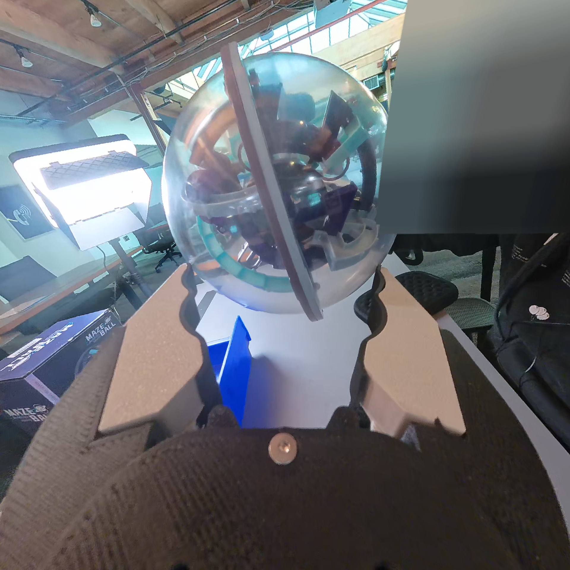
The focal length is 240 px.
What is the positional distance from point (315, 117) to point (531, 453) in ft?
0.411

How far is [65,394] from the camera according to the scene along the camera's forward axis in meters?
0.064

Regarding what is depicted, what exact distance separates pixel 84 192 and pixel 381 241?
57.9cm

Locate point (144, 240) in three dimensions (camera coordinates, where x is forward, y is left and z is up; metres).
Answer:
(3.871, 2.275, 0.714)

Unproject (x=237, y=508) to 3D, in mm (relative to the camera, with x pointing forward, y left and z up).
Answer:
(42, 8, -39)

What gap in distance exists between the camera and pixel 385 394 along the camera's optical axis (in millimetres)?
65

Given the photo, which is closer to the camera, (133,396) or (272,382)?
(133,396)

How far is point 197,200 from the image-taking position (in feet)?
0.353

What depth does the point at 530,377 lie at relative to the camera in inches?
11.06

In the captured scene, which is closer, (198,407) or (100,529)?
(100,529)

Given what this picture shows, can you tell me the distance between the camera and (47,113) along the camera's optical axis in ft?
14.696

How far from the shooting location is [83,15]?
3216 mm

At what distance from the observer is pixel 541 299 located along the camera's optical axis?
28.7cm

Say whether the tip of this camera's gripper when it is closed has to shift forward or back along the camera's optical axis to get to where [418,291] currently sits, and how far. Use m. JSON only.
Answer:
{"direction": "forward", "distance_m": 0.310}

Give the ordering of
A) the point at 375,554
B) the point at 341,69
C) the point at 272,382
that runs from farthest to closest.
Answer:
the point at 272,382 > the point at 341,69 > the point at 375,554

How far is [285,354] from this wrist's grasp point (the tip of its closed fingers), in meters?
0.342

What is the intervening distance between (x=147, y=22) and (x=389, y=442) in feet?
19.421

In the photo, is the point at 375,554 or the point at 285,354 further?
the point at 285,354

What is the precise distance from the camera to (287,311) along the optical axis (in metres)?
0.123

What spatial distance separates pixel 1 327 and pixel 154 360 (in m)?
1.810

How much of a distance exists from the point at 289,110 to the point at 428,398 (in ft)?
0.372

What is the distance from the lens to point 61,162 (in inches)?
17.75

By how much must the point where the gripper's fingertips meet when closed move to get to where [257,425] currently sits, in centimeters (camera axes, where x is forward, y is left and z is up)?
(19.9, 4.0, -22.1)

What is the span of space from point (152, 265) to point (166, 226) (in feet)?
5.641

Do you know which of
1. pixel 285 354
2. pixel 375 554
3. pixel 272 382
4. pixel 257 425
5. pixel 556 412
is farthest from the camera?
pixel 285 354

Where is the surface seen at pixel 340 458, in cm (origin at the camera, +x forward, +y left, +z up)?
(4.9, -1.1, -3.5)

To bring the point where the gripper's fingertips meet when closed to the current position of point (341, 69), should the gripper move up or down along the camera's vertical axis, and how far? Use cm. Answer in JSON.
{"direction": "up", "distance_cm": 7.7}
